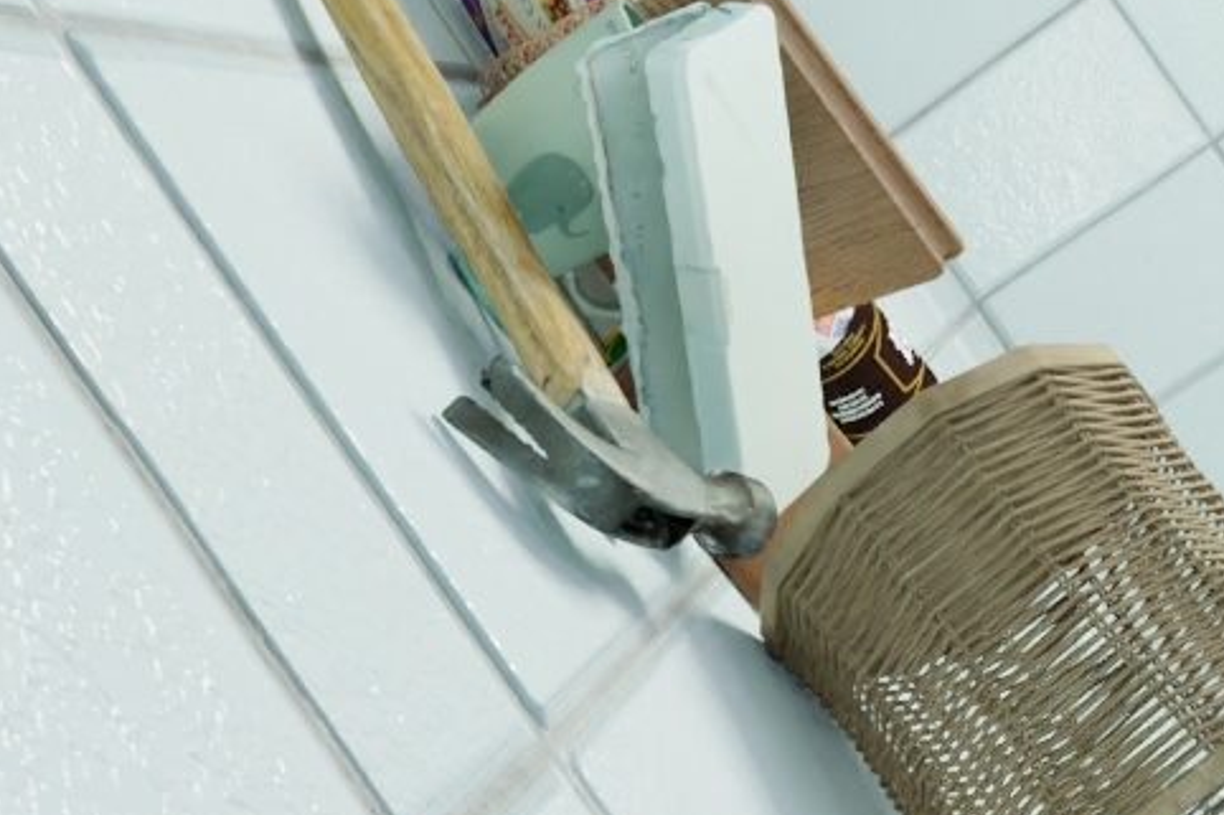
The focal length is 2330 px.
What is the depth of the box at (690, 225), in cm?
88.2
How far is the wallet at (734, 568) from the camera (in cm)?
96.9
